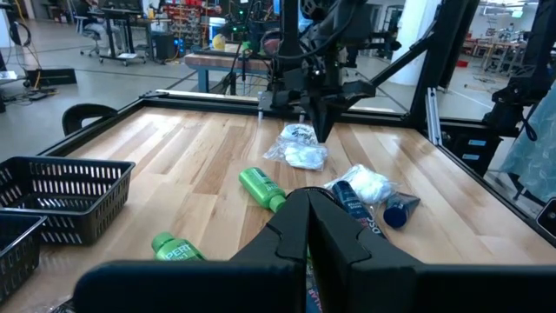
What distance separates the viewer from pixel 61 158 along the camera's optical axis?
36.1 cm

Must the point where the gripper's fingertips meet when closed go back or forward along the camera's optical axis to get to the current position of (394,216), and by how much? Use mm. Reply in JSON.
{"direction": "forward", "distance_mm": 256}

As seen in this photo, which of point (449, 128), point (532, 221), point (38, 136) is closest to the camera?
point (532, 221)

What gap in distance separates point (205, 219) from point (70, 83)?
14.311 ft

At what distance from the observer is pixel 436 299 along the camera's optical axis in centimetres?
3.6

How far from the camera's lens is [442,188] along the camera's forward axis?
1.578 ft

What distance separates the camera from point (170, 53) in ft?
13.962

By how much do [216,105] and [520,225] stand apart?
0.665m

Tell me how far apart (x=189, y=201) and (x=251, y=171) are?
0.321ft

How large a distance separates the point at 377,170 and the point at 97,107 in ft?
1.928

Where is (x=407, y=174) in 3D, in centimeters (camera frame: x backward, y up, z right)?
(-51.4, -2.8, 23.3)

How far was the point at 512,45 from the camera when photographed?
3405 millimetres

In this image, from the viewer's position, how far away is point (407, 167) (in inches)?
21.27

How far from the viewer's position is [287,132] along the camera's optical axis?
610 millimetres

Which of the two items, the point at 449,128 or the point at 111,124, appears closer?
the point at 111,124

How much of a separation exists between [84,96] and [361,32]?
3725 mm

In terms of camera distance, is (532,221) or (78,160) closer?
(78,160)

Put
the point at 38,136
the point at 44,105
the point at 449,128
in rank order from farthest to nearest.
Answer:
the point at 44,105 → the point at 38,136 → the point at 449,128

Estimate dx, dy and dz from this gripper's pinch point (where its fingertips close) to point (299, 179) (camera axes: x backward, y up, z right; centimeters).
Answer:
(-35.9, -1.5, 2.2)

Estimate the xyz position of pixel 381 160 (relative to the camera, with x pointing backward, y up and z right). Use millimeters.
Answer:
(-559, -3, 203)

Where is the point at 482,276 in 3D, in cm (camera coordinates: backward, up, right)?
(-3.5, -1.5, 2.5)

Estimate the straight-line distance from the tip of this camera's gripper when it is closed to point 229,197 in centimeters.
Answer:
31.1

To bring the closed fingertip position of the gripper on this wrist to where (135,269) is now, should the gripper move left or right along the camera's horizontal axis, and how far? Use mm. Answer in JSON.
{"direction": "left", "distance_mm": 28}

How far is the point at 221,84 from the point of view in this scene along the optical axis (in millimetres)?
2288

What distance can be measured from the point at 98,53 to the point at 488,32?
5555mm

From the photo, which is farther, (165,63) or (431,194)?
(165,63)

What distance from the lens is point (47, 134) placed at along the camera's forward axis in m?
2.394
